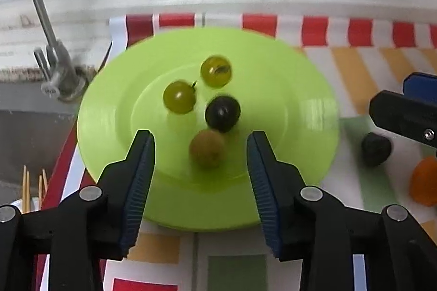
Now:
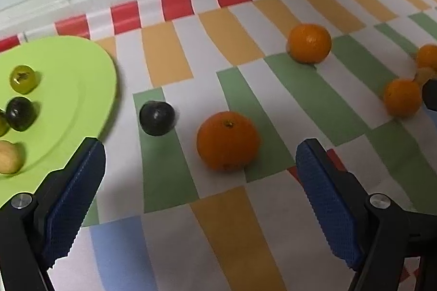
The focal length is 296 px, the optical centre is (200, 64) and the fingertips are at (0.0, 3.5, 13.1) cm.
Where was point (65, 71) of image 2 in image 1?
[266, 74]
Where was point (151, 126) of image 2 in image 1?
[374, 158]
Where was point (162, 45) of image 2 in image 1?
[354, 71]
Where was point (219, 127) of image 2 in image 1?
out of view
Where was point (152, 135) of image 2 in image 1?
[365, 166]
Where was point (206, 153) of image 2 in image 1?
[424, 190]
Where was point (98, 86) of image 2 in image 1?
[310, 101]
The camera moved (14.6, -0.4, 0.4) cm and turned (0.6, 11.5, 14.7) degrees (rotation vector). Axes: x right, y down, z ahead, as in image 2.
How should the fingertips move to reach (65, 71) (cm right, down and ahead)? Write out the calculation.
Same point in image 1: (266, 74)
Lens distortion: too large to triangulate
Depth ≈ 28.5 cm
Right of the camera ≈ -14.1 cm
Down from the camera ≈ 0.7 cm
Offset = (right, down, depth) - fingertips = (-14.1, 0.7, 28.5) - (0.0, 3.5, 13.1) = (-14.1, -2.8, 15.4) cm
Between the fingers? no
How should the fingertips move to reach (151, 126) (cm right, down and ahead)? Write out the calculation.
Same point in image 1: (374, 158)
Lens distortion: too large to triangulate
Depth ≈ 21.3 cm
Right of the camera ≈ -3.6 cm
Down from the camera ≈ 4.6 cm
Offset = (right, down, depth) - fingertips = (-3.6, 4.6, 21.3) - (0.0, 3.5, 13.1) = (-3.6, 1.1, 8.2) cm
Between the fingers? no
